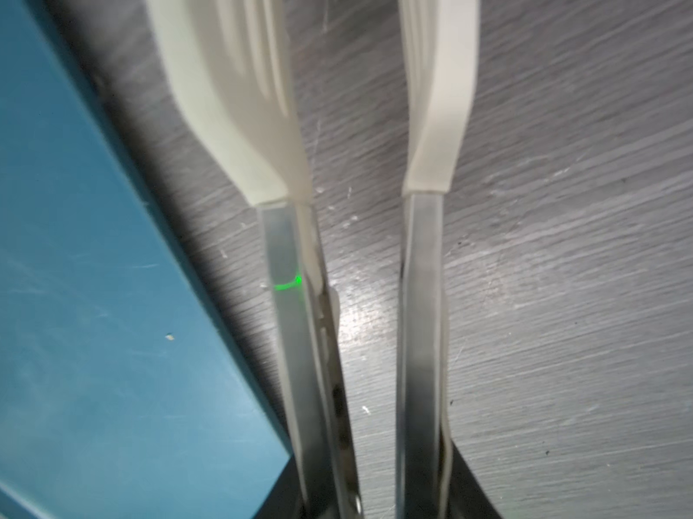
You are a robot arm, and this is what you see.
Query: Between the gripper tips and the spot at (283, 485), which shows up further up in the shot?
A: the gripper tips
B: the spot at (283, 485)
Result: A
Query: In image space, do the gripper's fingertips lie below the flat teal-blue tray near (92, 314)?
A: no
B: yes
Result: B
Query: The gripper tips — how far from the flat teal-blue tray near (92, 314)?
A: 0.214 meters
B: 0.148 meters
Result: B
